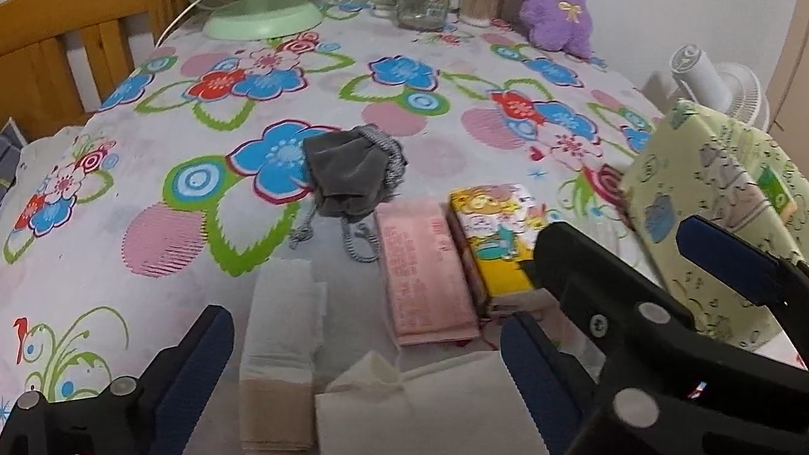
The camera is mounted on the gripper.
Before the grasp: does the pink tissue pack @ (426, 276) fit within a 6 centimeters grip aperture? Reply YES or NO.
YES
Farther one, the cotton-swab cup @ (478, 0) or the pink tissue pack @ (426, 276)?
the cotton-swab cup
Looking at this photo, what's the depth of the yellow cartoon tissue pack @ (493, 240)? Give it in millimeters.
approximately 182 millimeters
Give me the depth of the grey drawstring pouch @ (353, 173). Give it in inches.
approximately 7.9 inches
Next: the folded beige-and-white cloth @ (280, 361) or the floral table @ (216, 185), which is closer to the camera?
the folded beige-and-white cloth
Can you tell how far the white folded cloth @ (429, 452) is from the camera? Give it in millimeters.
approximately 114 millimeters
